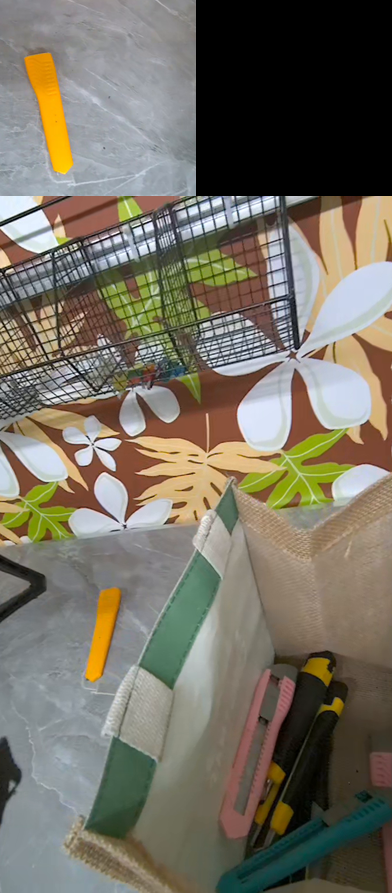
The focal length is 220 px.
**need distance the art knife at pixel 50,113 to pixel 30,51**
~8.7 cm

**What is the distance between pixel 97,12 and pixel 128,131, measured point to point?**
17.4 cm

**I need to know if the art knife at pixel 50,113 is closer than 50 cm to the camera.**
Yes.

**Can you estimate how far pixel 52,91 is from pixel 120,130?**
Straight line: 10.0 cm.

**Let me know the depth of pixel 128,131.**
I'd estimate 29.5 cm.

**Find the distance between pixel 97,12 and the camera.**
Approximately 33.2 cm.

**What depth does the camera see pixel 83,58 at?**
30.8 cm, roughly.

**Is pixel 116,106 more distant from the camera than 58 cm?**
No.

